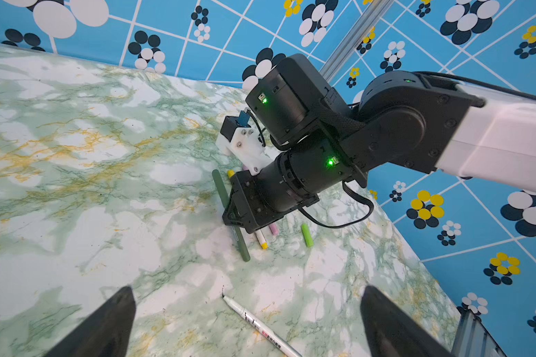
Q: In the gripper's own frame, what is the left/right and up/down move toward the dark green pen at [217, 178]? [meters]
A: In the gripper's frame, pointing the fingers straight at the dark green pen at [217, 178] calls for a shift of 0.04 m to the left and 0.10 m down.
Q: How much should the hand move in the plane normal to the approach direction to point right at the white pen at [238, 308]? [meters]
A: To center the white pen at [238, 308] on the tool axis, the gripper moves 0.01 m to the left and 0.19 m down.
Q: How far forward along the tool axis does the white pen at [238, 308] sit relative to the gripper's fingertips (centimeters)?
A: The approach depth from the fingertips to the white pen at [238, 308] is about 12 cm.
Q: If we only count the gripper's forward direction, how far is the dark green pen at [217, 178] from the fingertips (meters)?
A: The forward offset of the dark green pen at [217, 178] from the gripper's fingertips along the gripper's pointing direction is 0.26 m.
